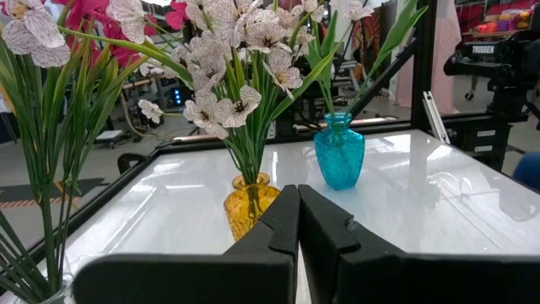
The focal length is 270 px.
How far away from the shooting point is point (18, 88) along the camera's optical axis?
0.552 ft

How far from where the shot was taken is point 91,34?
0.20m

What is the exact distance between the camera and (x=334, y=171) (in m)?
0.48

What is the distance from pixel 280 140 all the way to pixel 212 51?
56.3 centimetres

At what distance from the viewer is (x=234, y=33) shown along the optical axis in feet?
0.64

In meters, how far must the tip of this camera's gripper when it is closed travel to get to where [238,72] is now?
0.13

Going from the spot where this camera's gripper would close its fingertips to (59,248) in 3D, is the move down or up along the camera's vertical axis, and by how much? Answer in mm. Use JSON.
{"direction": "down", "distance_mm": 57}

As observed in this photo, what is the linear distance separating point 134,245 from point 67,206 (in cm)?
20.9

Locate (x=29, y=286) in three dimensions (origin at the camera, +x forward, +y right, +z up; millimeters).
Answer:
(199, -178, -97)

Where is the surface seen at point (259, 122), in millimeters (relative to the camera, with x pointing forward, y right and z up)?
(264, -12, 32)

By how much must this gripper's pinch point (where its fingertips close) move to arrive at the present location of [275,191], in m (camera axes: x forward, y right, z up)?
(0.233, -0.006, -0.026)

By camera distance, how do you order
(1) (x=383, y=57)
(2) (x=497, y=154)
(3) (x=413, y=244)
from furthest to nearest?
(2) (x=497, y=154), (1) (x=383, y=57), (3) (x=413, y=244)

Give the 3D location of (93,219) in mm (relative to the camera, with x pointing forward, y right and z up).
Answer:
(471, -311, -112)

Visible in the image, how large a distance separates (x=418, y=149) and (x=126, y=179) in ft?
2.14

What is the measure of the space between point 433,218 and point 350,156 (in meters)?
0.15

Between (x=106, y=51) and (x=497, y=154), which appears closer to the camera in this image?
(x=106, y=51)

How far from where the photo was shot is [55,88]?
18.0 centimetres

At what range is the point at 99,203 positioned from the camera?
51.4 cm

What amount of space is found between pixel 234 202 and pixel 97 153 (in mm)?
4048

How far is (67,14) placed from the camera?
19.3 cm

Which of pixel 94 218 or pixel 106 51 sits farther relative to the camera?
pixel 94 218

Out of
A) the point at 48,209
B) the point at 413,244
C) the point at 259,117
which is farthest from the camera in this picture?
the point at 413,244

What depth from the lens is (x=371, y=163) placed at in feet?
1.83

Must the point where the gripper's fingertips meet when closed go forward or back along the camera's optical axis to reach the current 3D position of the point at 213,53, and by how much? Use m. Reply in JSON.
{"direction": "forward", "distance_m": 0.091}

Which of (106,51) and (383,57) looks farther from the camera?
(383,57)

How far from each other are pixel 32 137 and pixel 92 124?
4.4 cm

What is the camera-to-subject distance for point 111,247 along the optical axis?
0.39 meters
